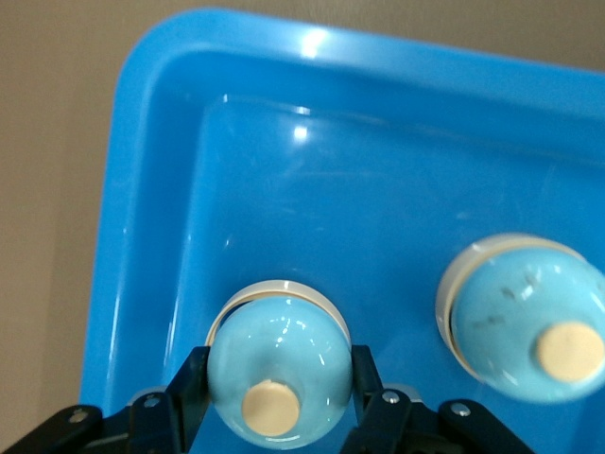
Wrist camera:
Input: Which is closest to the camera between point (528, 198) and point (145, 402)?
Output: point (145, 402)
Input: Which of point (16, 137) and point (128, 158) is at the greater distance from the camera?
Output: point (16, 137)
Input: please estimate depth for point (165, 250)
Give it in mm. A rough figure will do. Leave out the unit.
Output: 163
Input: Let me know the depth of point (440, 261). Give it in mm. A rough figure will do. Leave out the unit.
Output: 163
